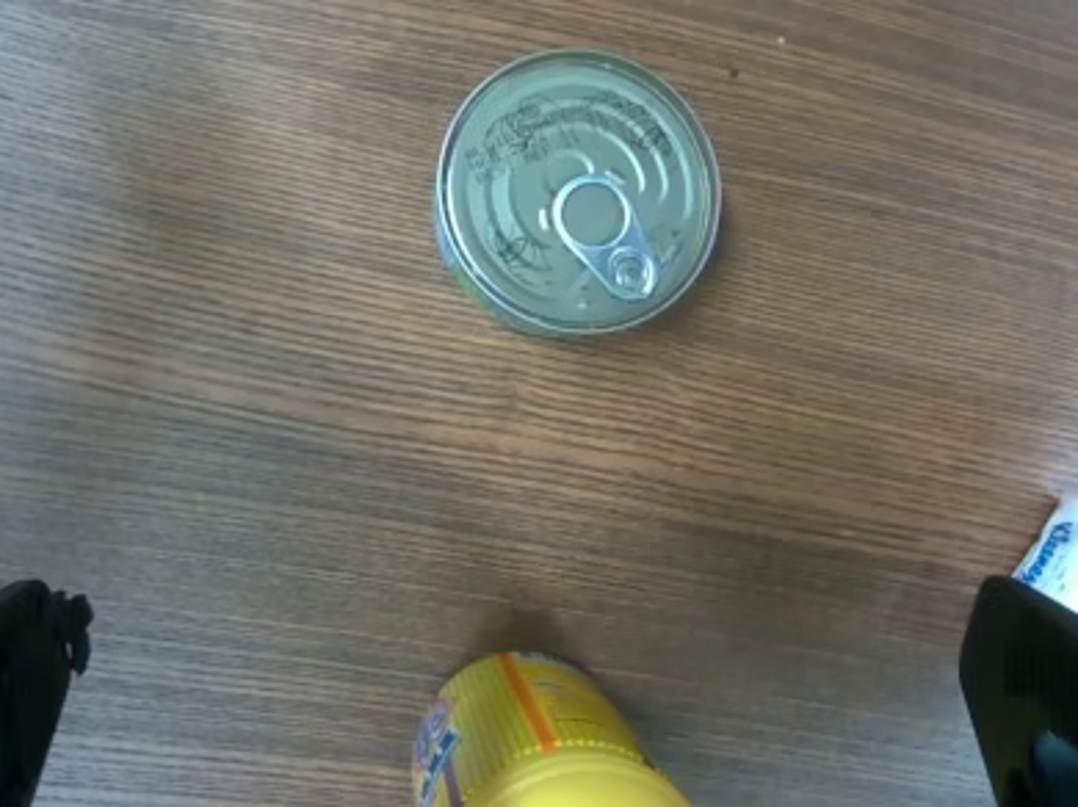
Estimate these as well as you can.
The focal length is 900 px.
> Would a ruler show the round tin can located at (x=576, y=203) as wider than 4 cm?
yes
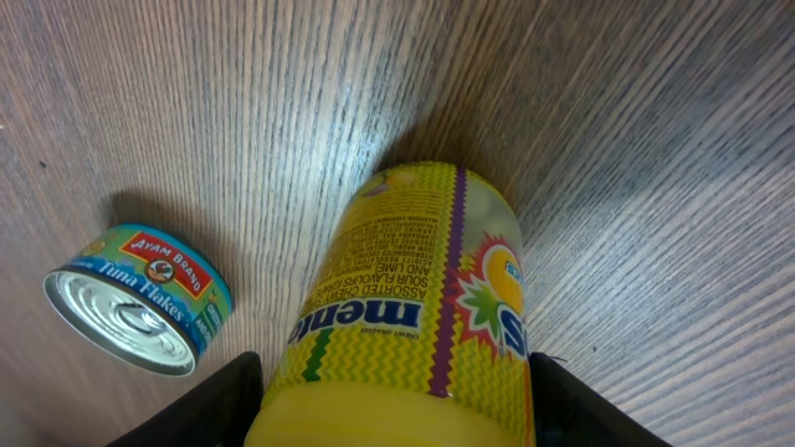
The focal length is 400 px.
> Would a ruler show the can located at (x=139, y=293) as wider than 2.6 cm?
yes
